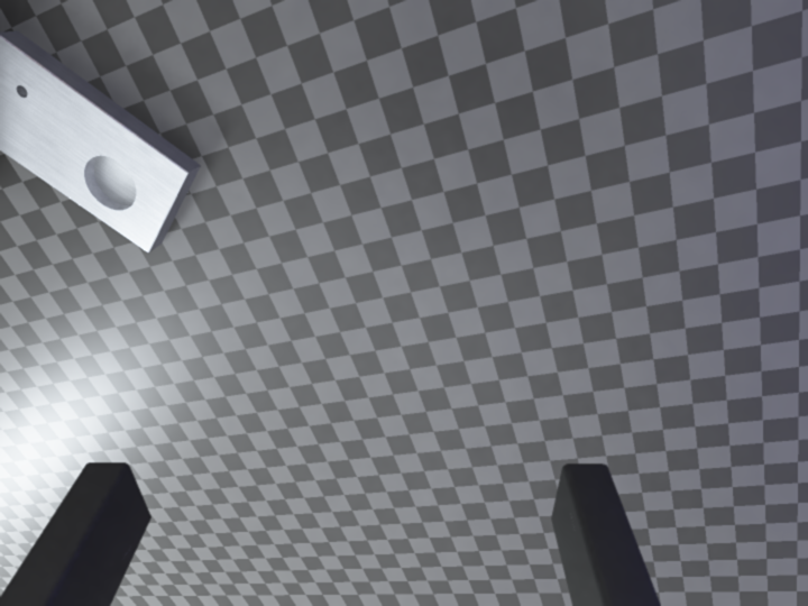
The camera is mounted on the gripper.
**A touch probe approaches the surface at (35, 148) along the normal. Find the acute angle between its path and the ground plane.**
~90 deg

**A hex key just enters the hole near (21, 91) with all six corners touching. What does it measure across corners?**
~0.5 centimeters

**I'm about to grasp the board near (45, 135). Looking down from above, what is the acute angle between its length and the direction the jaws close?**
~37 deg

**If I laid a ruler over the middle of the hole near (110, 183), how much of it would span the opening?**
~2.7 centimeters

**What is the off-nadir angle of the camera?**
~32 deg

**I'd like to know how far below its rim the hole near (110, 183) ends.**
~0.7 centimeters

